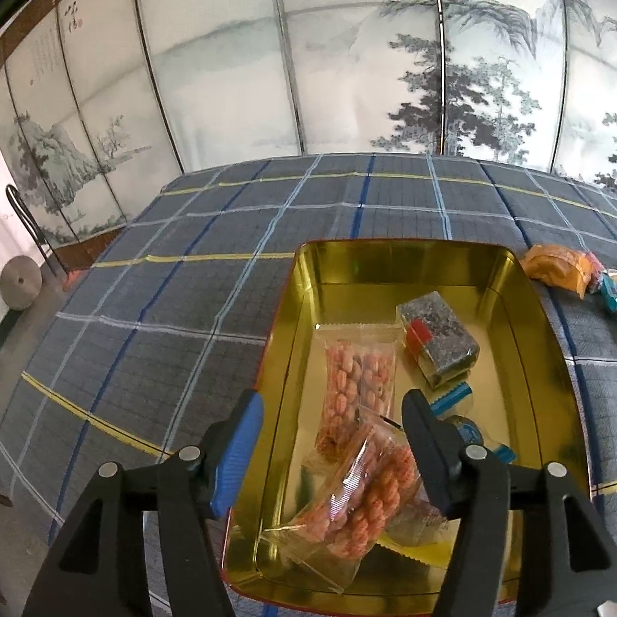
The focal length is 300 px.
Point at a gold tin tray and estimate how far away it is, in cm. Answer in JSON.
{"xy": [542, 330], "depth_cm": 15.8}
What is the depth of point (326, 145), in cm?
92.0
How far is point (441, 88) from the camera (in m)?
0.666
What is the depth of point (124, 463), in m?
0.166
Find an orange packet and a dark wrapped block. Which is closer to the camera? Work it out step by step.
Orange packet: pixel (557, 270), depth ≈ 22.0 cm
Dark wrapped block: pixel (439, 337), depth ≈ 18.3 cm
Comparison: 18.3 < 22.0
Answer: dark wrapped block
